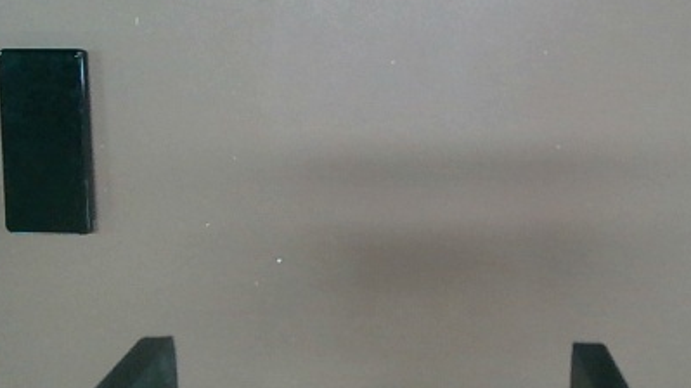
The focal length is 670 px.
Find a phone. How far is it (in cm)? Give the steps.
Location: (47, 139)
Edge pixels: (42, 49), (50, 232)
Apparent size = √((50 - 42)² + (232 - 49)²) = 183 px
Real size ≈ 15.7 cm
Distance from the camera = focal length × real size / apparent size = 670 × 15.7 / 183 = 57.5 cm
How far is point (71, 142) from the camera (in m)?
0.560
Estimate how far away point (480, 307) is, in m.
0.583
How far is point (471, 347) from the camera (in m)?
0.588
